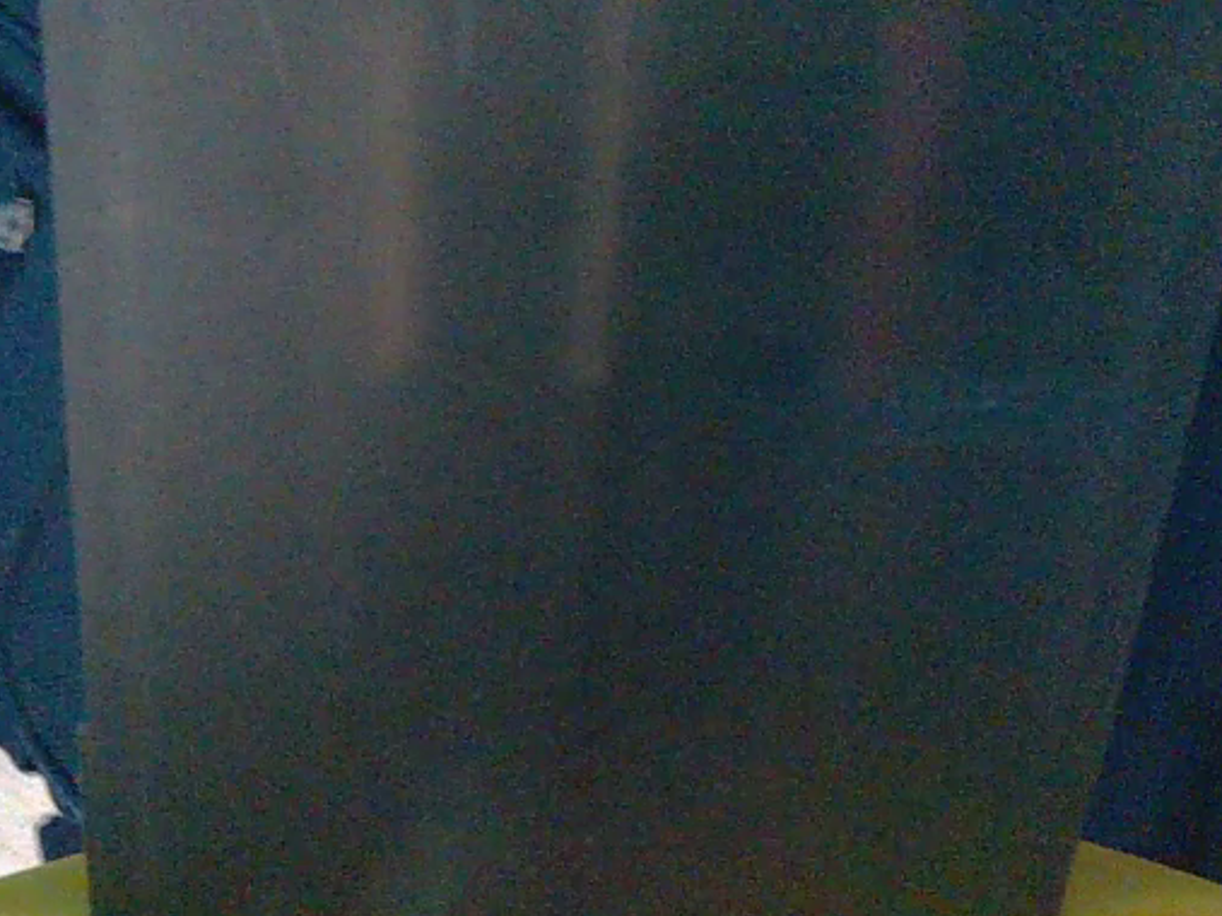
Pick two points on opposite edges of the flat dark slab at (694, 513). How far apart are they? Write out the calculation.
Real size: about 7.1 cm
Endpoints: (75, 513), (1162, 513)
Apparent size = 1162 - 75 = 1087 px
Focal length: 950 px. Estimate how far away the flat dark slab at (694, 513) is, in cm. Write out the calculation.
Distance = focal length * real size / apparent size = 950 * 7.1 / 1087 = 6.2 cm
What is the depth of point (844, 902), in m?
0.07
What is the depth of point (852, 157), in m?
0.05
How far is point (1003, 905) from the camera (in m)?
0.07
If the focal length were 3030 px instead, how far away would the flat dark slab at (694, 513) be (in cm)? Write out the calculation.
Distance = focal length * real size / apparent size = 3030 * 7.1 / 1087 = 19.8 cm
